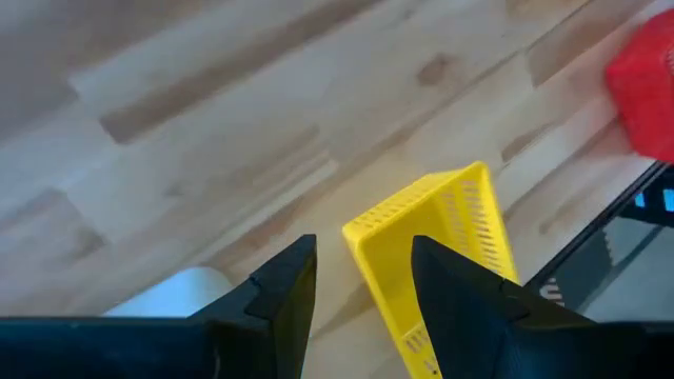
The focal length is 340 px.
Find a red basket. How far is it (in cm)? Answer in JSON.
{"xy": [639, 72], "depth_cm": 32.6}
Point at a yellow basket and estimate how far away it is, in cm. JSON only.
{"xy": [443, 210], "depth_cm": 29.8}
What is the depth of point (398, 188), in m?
0.285
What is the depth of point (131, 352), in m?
0.034
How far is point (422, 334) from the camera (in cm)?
30.7
